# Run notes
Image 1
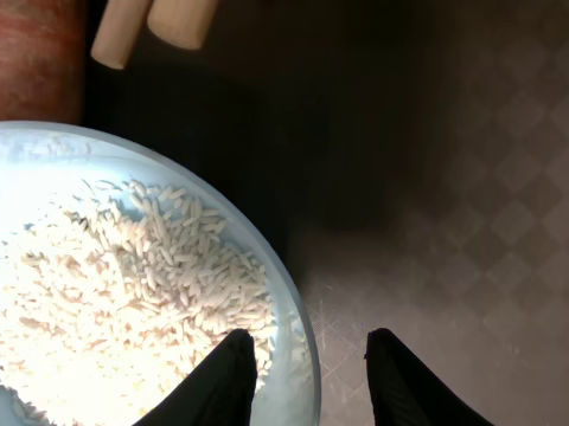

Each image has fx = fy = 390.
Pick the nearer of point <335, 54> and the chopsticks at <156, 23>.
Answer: chopsticks at <156, 23>
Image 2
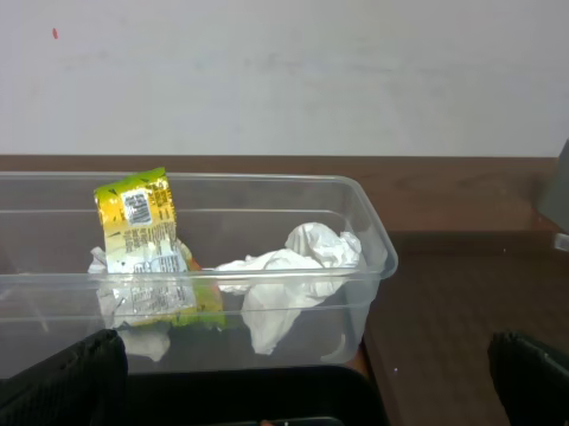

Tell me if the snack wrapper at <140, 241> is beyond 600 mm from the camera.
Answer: no
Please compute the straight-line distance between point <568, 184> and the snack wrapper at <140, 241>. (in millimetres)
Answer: 498
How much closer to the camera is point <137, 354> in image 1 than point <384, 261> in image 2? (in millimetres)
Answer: 118
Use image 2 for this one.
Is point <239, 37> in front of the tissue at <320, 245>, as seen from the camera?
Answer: no
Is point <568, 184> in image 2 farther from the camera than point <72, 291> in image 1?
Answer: yes
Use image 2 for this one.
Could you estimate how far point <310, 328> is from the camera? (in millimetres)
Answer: 256
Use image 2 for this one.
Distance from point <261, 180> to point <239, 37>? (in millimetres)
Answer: 296
